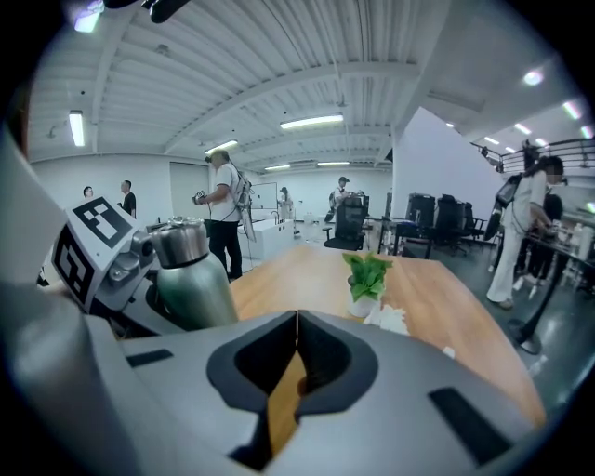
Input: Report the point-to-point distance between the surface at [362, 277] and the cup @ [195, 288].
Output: roughly 0.37 metres
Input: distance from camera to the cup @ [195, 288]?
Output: Estimated at 0.10 metres.
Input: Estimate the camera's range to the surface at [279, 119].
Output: The surface at [279, 119] sits about 2.39 metres away.
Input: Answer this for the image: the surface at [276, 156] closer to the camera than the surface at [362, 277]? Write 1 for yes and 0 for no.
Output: 0
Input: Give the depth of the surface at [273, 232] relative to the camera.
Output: 2.87 metres or so.
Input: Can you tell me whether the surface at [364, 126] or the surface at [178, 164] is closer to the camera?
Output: It's the surface at [364, 126].
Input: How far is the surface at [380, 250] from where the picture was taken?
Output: I'd say 2.43 metres.
